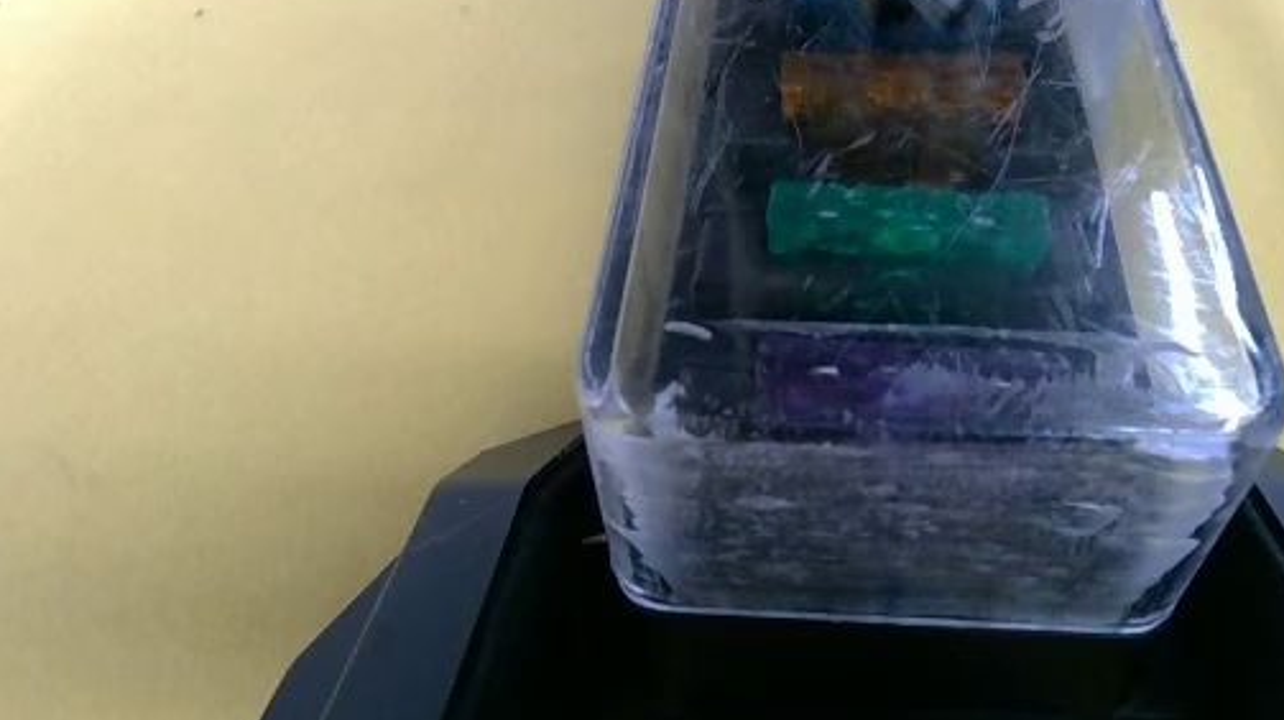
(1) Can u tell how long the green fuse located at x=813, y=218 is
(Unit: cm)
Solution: Approximately 1.8 cm
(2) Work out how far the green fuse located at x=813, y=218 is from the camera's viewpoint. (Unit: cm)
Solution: Approximately 6.5 cm
